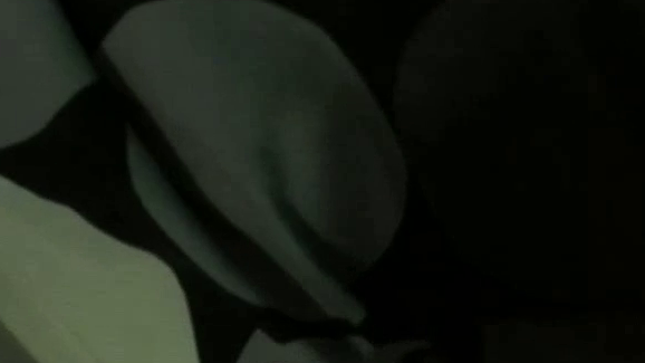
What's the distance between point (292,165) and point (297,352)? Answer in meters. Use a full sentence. The distance separating point (292,165) and point (297,352) is roughly 0.042 meters.
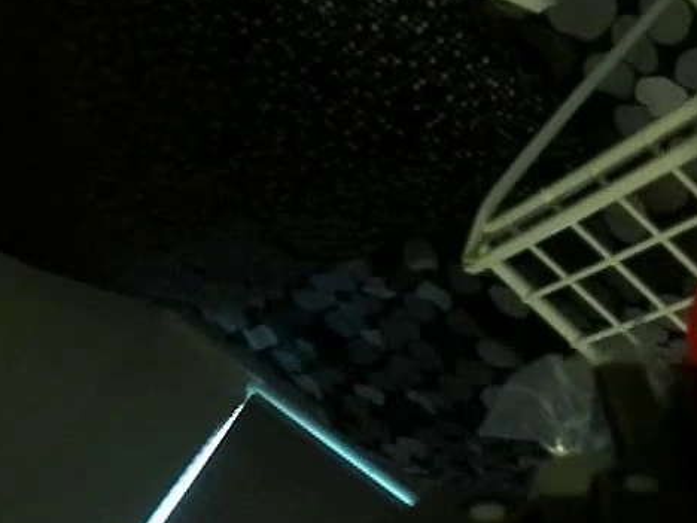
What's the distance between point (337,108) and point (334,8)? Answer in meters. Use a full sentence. The distance separating point (337,108) and point (334,8) is roughly 0.070 meters.
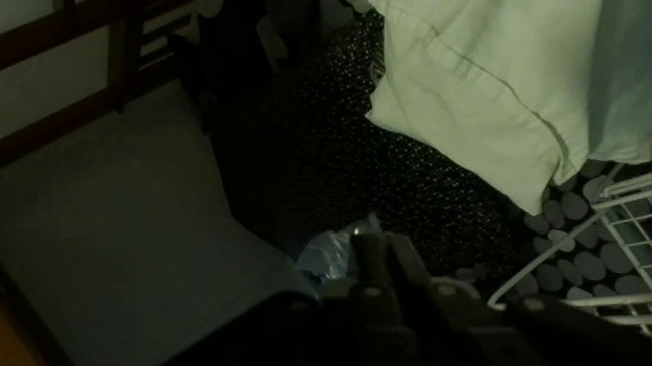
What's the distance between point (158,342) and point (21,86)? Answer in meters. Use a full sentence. The distance separating point (158,342) and point (21,86) is roughly 0.664 meters.
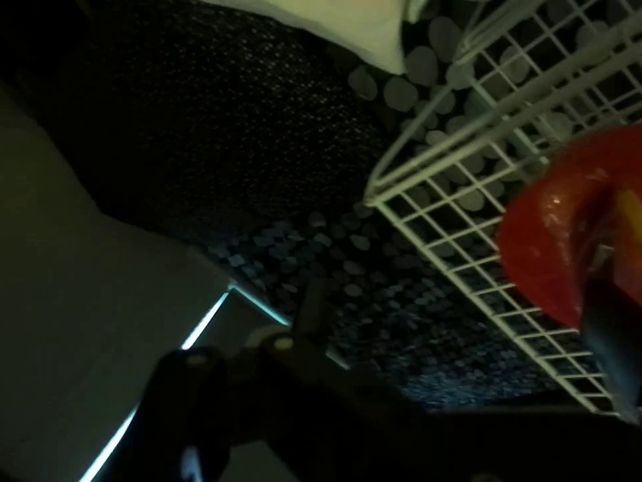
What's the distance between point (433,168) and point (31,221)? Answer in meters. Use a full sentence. The distance separating point (433,168) and point (31,221) is roughly 1.115 meters.
